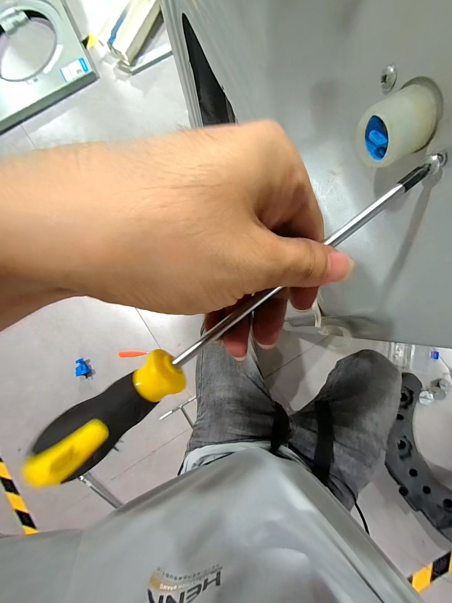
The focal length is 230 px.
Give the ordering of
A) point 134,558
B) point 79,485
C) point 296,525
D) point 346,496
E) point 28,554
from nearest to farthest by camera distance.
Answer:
point 28,554 → point 134,558 → point 296,525 → point 346,496 → point 79,485

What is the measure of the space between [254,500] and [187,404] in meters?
0.60

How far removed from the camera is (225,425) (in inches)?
18.95

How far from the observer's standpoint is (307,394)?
78.9cm

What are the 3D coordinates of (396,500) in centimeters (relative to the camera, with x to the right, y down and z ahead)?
(54.3, 63.8, 72.0)

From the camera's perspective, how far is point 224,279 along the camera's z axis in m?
0.07

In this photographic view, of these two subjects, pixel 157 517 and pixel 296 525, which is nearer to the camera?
pixel 157 517

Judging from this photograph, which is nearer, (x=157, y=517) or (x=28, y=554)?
(x=28, y=554)

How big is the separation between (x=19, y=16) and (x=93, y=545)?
5.827 ft

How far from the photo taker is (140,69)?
949 millimetres

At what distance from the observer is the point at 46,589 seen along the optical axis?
131 mm

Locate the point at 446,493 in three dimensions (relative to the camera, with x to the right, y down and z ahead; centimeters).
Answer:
(65.7, 57.6, 68.0)

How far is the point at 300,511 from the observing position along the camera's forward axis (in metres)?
0.27

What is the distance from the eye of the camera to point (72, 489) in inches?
36.10

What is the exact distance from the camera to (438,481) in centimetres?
68.7

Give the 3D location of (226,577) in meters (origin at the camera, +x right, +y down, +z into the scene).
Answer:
(0.000, 0.200, 0.157)

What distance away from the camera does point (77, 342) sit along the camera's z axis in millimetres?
910

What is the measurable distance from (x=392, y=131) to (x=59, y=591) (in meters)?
0.31

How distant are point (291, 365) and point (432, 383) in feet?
1.48

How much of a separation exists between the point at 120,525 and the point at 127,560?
32 mm

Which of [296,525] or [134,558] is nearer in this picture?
[134,558]

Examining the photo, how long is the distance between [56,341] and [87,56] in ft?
3.76

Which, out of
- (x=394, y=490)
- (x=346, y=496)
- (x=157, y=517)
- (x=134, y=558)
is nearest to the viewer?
(x=134, y=558)
